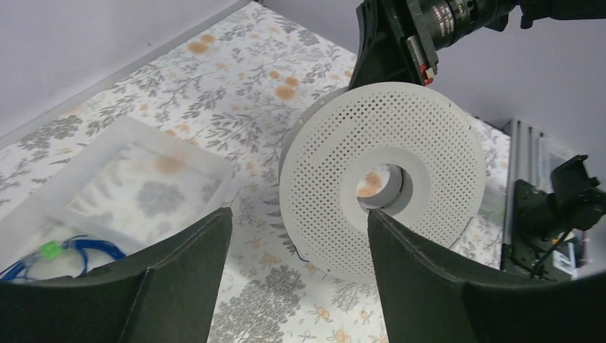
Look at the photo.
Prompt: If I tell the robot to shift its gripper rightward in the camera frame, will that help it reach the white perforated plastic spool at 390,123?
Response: yes

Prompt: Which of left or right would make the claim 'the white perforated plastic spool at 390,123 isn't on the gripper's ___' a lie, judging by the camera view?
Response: right

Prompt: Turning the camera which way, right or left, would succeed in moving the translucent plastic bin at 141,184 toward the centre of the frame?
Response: left

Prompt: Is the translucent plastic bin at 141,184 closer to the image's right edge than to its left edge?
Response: no

